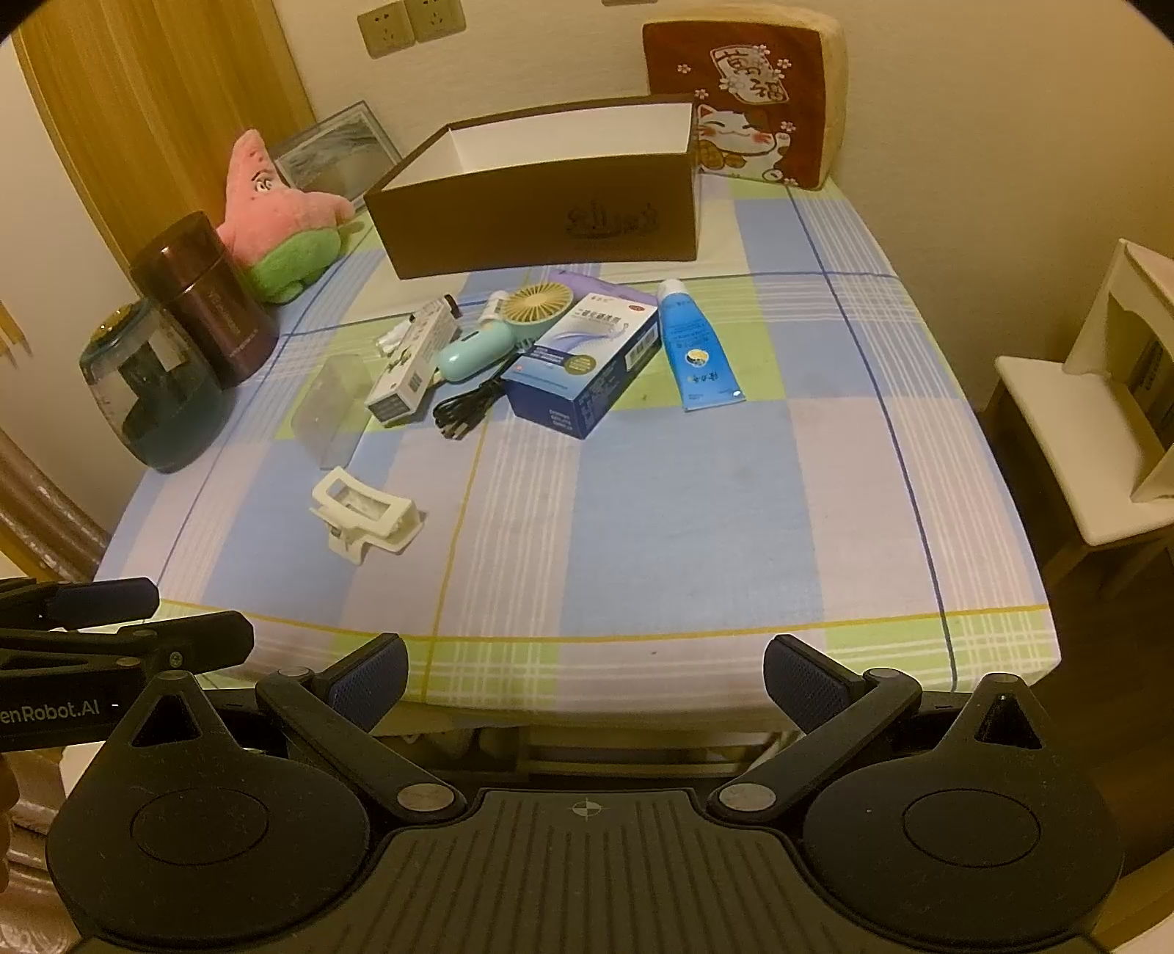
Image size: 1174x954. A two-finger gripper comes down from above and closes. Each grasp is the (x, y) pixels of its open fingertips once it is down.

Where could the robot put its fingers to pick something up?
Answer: [[335, 562], [384, 488]]

